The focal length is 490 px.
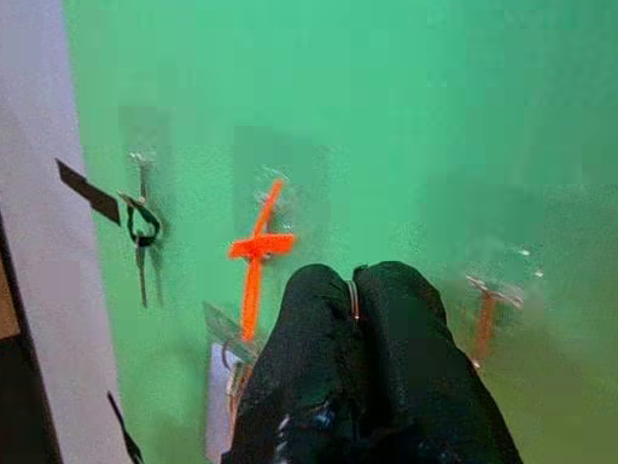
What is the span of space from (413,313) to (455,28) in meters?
0.080

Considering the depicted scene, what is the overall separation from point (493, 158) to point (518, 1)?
0.036m

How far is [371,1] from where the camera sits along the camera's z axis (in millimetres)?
138

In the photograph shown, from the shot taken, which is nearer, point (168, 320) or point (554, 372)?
point (554, 372)

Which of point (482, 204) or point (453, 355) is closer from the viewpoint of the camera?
point (453, 355)

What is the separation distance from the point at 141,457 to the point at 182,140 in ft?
0.995

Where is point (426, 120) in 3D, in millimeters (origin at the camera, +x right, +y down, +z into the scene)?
(32, -31, 134)

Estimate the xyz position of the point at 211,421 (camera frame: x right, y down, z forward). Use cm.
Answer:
(-5.6, 10.8, 27.8)

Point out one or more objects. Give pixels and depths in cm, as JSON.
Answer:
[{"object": "hook", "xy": [484, 324], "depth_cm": 13.5}]

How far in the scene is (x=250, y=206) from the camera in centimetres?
20.2

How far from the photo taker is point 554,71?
4.28 inches

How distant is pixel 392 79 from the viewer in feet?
0.456

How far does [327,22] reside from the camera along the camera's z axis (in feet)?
0.495

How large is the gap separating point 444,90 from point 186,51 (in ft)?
0.416

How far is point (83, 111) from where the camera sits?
310mm

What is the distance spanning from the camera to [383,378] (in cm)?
6.9

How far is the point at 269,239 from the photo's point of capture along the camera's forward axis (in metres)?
0.188

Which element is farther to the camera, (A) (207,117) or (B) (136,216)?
(B) (136,216)
